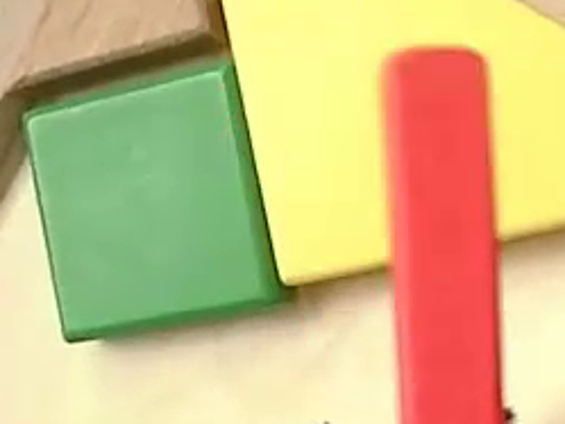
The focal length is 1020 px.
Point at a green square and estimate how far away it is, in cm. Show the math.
Position in the image: (155, 230)
Opposite edges: (122, 86), (175, 323)
Apparent span = √((175 - 122)² + (323 - 86)²) = 243 px
Physical span ≈ 3.5 cm
Depth = focal length · physical span / apparent span = 1020 · 3.5 / 243 = 14.7 cm
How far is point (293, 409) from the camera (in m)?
0.152
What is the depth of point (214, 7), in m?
0.145
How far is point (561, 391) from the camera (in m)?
0.141
